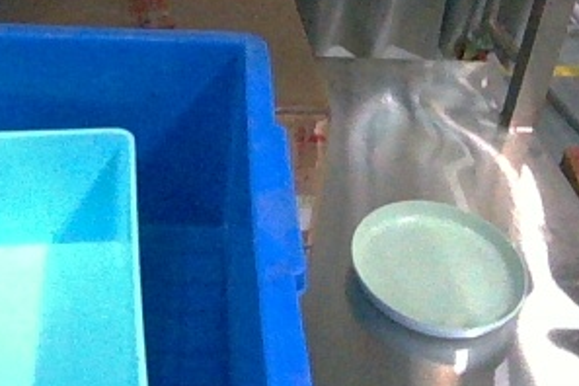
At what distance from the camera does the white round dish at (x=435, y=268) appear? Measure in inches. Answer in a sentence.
Measured from the camera, the white round dish at (x=435, y=268) is 33.8 in away.
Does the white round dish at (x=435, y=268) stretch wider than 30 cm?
no
